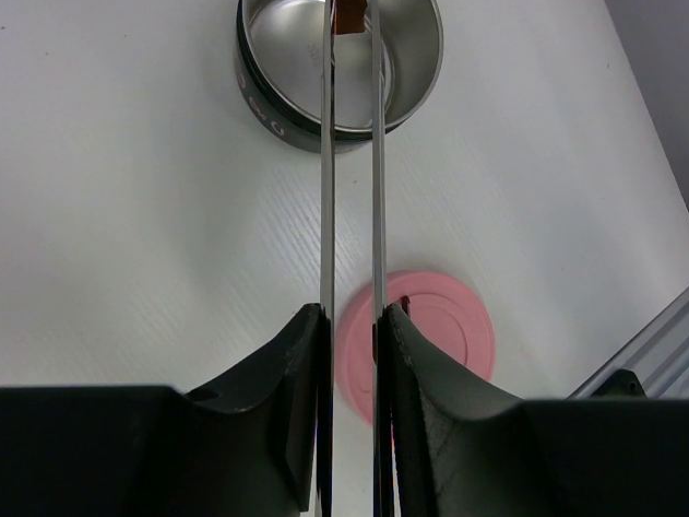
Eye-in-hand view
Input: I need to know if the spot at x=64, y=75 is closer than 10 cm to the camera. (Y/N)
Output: N.
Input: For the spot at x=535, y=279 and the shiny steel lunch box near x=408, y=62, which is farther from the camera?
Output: spot at x=535, y=279
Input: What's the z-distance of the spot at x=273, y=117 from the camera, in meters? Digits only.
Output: 0.246
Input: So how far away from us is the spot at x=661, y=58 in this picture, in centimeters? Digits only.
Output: 39.5
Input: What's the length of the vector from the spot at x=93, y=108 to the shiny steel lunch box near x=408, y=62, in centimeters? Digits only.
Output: 19.7
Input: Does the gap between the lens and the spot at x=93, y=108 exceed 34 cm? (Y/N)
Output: N.
